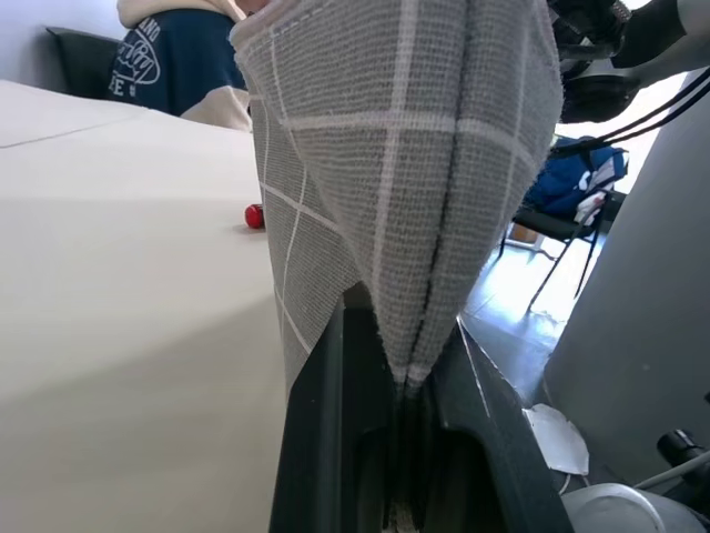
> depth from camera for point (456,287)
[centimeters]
About 6.3 centimeters.
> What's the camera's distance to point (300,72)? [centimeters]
About 8.9 centimeters.
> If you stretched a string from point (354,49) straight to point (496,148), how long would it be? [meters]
About 0.029 meters.
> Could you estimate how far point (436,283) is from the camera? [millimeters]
About 62 millimeters.
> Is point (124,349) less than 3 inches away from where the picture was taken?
No.
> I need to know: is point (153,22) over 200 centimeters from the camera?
No.
